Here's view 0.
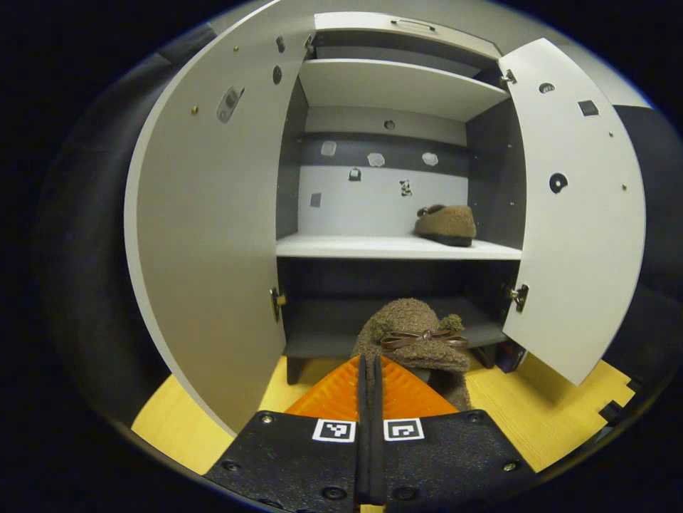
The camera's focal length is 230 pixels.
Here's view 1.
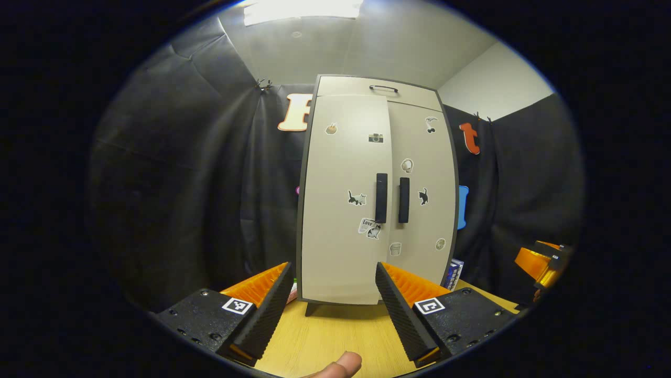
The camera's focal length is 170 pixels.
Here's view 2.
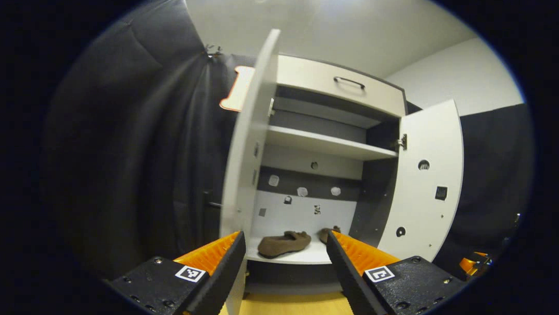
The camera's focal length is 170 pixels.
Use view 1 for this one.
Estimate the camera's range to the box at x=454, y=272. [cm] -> Roughly 35.8 cm.
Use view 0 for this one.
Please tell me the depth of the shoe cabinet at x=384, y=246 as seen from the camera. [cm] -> Its depth is about 36.2 cm.
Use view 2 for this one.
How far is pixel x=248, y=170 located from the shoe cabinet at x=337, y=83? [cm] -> Around 44.1 cm.
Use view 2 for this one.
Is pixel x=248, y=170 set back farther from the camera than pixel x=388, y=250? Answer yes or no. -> No.
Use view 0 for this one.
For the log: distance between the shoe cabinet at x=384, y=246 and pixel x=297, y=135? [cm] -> About 36.0 cm.
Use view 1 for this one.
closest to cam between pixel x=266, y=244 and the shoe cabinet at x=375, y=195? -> Should be the shoe cabinet at x=375, y=195.
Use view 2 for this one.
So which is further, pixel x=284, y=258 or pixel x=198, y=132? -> Pixel x=198, y=132 is deeper.
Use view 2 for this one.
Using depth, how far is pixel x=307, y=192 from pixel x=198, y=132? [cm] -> Around 59.9 cm.
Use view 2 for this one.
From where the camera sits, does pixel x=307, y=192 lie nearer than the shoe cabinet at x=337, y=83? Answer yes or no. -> No.
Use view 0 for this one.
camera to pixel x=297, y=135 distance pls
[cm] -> Approximately 45.4 cm.
